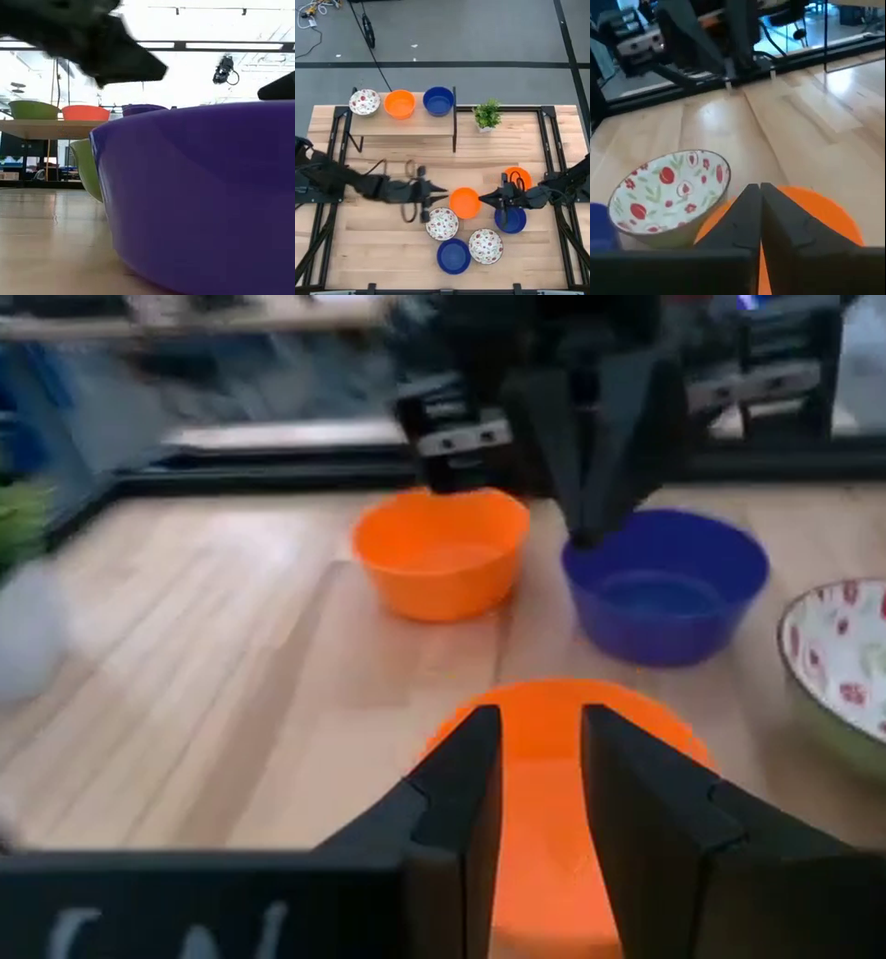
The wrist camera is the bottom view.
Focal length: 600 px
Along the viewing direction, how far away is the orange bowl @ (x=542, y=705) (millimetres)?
272 mm.
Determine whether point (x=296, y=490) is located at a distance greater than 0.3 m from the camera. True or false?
True.
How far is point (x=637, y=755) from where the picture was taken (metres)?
0.079 m.
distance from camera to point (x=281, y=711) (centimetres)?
34.9 cm.
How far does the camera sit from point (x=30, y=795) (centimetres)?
32.3 cm.
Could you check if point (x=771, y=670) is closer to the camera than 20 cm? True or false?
False.
